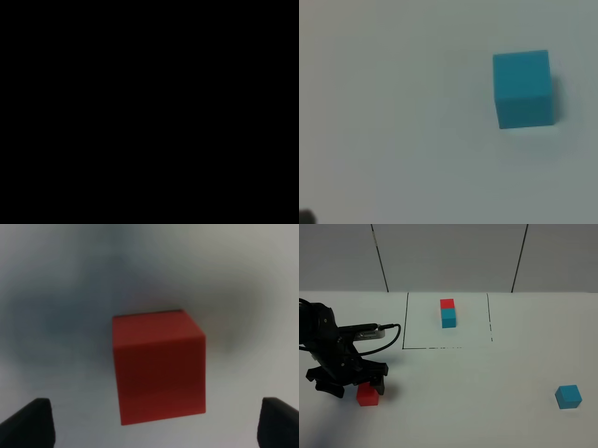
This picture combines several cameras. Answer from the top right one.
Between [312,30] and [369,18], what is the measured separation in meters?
0.05

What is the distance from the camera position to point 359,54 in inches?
19.69

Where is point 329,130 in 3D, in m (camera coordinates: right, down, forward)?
(-0.090, 0.014, 0.457)

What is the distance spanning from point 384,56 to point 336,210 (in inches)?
5.54

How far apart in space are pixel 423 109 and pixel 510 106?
0.256ft

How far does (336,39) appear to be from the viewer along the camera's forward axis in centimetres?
51.3

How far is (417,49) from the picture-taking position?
0.50 meters

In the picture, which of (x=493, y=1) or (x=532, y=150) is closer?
(x=532, y=150)

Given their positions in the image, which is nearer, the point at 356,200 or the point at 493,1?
the point at 356,200

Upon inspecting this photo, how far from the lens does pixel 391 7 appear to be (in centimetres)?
52.9

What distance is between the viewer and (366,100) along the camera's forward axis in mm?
470

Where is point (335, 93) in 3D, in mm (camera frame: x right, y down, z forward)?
(-90, -15, 478)

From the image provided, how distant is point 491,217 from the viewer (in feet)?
1.30

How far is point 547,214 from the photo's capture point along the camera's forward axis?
39.2 centimetres

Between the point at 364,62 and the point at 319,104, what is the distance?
0.05 m

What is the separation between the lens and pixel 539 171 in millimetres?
411

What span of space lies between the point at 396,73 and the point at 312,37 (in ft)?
0.29

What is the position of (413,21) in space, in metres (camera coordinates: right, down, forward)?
(-0.031, -0.080, 0.515)

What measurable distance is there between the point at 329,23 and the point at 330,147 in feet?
0.43

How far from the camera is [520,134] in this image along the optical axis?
43.1cm

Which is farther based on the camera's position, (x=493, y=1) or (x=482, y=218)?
(x=493, y=1)
